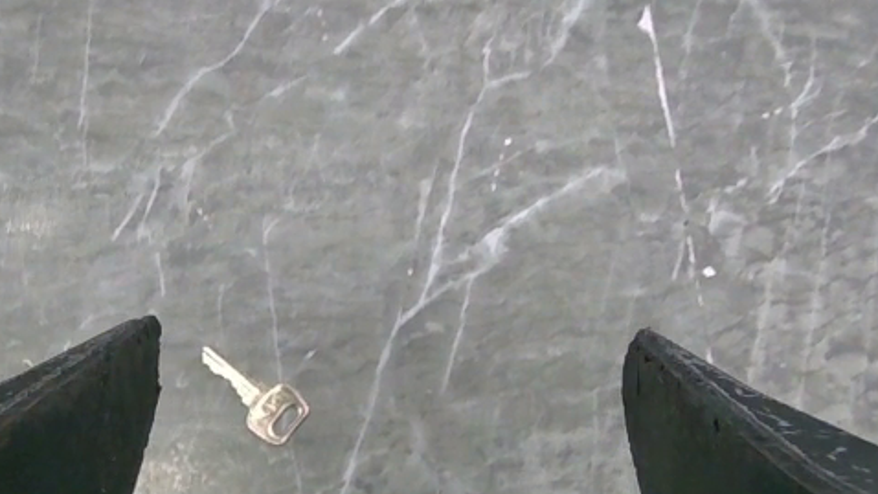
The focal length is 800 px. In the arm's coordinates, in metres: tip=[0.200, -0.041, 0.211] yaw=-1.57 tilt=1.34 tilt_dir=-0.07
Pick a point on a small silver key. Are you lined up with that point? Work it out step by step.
Small silver key: at (276, 406)
Going straight down, the gripper lands at: (276, 492)
Offset right in the image: about -0.004 m
Offset up in the image: about 0.035 m
Image right, in the arm's axes = (cos(yaw), sin(yaw)) = (cos(-1.57), sin(-1.57)) = (0.001, -1.000)
Image up, in the arm's axes = (-sin(yaw), cos(yaw)) = (1.000, 0.001)
Move = offset right * image right + offset up * image up = -0.004 * (0.001, -1.000) + 0.035 * (1.000, 0.001) = (0.035, 0.004) m
Goal = tip + move = (0.200, -0.041) + (0.035, 0.004) = (0.235, -0.037) m
Length of the move = sqrt(0.035^2 + 0.004^2) = 0.035 m
Lined up (within 0.02 m)? 0.035 >= 0.02, so no
